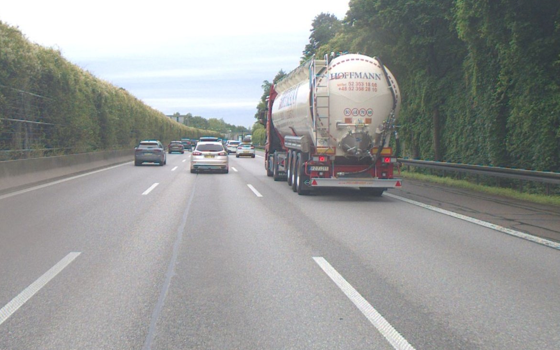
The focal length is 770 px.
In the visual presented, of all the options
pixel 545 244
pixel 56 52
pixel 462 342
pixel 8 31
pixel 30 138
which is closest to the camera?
pixel 462 342

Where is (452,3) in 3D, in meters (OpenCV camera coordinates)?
(6.66, -6.33, 30.25)

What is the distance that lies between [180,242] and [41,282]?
3.51 m

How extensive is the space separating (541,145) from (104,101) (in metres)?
26.2

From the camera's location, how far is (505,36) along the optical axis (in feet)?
87.2

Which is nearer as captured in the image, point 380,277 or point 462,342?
point 462,342

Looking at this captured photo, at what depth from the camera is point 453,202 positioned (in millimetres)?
20295

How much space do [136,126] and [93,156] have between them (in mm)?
28875

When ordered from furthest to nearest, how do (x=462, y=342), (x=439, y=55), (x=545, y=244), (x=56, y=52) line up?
(x=439, y=55) → (x=56, y=52) → (x=545, y=244) → (x=462, y=342)

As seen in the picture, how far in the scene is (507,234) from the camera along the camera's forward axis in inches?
534

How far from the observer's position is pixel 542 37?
25.1 m

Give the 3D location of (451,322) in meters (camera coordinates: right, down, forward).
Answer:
(1.44, 1.18, 6.71)

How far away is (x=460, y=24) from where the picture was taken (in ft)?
90.2

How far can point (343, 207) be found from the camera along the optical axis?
59.7 ft

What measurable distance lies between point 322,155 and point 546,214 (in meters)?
5.51

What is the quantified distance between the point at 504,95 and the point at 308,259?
19059 millimetres

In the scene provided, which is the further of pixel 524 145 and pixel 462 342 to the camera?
pixel 524 145

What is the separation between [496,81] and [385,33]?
13506 mm

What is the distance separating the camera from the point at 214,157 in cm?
3526

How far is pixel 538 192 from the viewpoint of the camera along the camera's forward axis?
932 inches

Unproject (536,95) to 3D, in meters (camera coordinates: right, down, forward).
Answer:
(8.35, -2.49, 25.77)

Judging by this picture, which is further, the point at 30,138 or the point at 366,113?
the point at 30,138

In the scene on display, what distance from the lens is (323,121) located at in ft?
63.0
